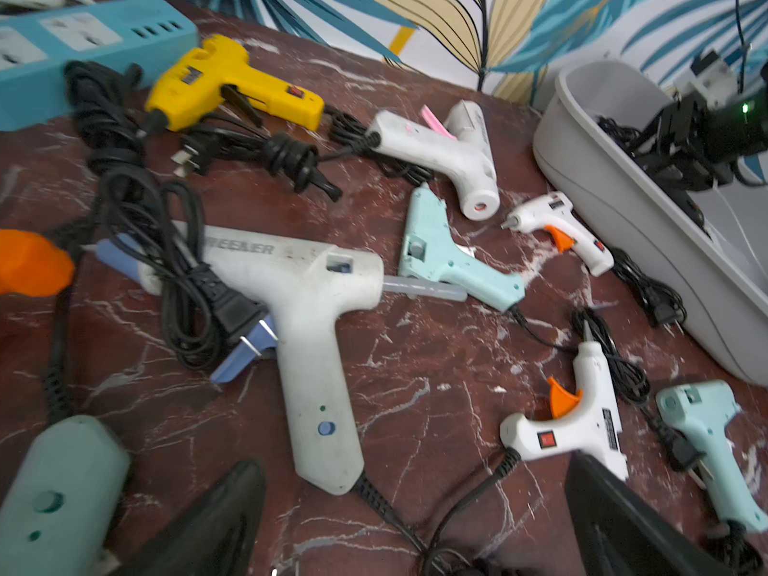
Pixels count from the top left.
<question>Left/right offset of the large white glue gun at pixel (304, 309) with respect to the end effector?</question>
<answer>left: 6.8 cm</answer>
<question>Approach-axis distance from fingertips to the large white glue gun at pixel (304, 309), please.</question>
<answer>10.9 cm</answer>
